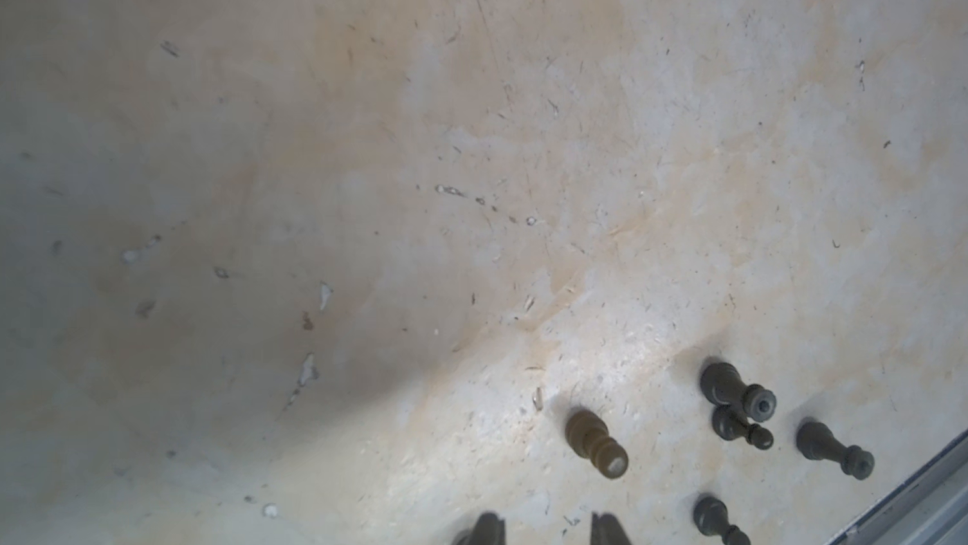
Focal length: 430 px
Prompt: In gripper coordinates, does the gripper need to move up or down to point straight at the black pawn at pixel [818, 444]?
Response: down

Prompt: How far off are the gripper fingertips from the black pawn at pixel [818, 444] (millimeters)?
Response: 166mm

